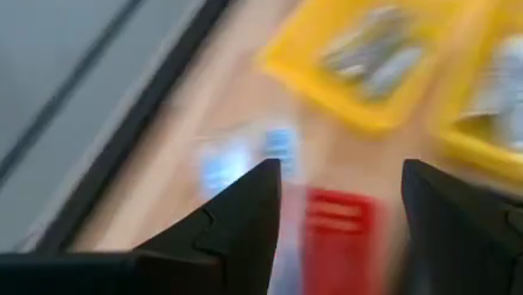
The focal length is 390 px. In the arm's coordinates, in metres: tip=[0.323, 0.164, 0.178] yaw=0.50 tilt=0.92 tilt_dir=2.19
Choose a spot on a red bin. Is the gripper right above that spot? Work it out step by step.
Red bin: at (339, 235)
Where the gripper would land: (364, 278)
Error right in the picture ≈ -0.013 m
Error up in the picture ≈ 0.026 m
Picture right, in the arm's axes = (cos(yaw), sin(yaw)) = (cos(0.50), sin(0.50)) = (0.878, 0.479)
Picture up, in the arm's axes = (-sin(yaw), cos(yaw)) = (-0.479, 0.878)
Move = error right × picture right + error up × picture up = -0.013 × (0.878, 0.479) + 0.026 × (-0.479, 0.878) = (-0.024, 0.017) m
Goal = tip + move = (0.323, 0.164) + (-0.024, 0.017) = (0.299, 0.181) m
Distance to move = √((-0.024)² + 0.017²) = 0.029 m
Lined up (within 0.02 m)? 0.029 ≥ 0.02, so no
